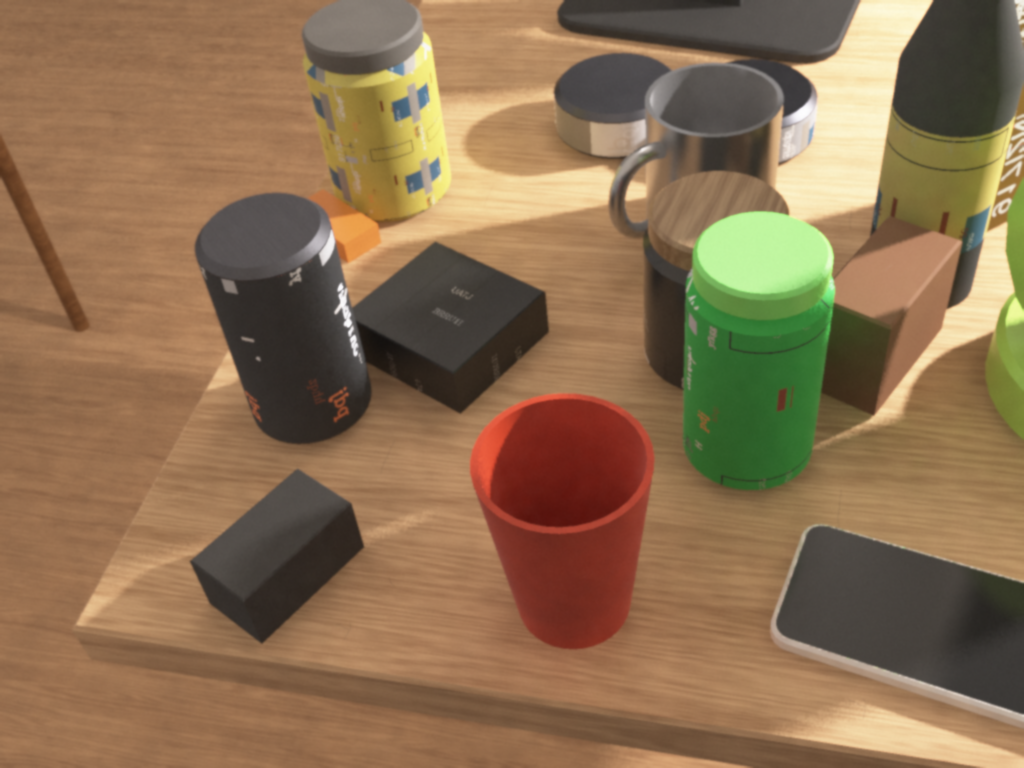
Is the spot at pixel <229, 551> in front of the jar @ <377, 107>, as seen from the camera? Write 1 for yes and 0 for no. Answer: 1
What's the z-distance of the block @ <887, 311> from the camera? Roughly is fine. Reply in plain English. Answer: From where the picture was taken, the block @ <887, 311> is about 566 mm away.
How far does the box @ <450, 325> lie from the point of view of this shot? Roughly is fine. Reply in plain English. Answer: The distance from the camera to the box @ <450, 325> comes out to 634 mm.
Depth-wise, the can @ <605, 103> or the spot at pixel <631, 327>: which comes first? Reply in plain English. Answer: Comparing the can @ <605, 103> and the spot at pixel <631, 327>, the smaller distance from the camera belongs to the spot at pixel <631, 327>.
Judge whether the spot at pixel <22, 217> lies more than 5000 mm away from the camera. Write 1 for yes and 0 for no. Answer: 0
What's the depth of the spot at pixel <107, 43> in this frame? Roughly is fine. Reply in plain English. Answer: The camera sees the spot at pixel <107, 43> at a depth of 2820 mm.
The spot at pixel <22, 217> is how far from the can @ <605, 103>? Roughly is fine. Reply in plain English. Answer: The straight-line distance between the can @ <605, 103> and the spot at pixel <22, 217> is 1414 mm.
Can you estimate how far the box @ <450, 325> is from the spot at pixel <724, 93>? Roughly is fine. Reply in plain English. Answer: Measured in 3D, the distance from the spot at pixel <724, 93> to the box @ <450, 325> is 224 mm.
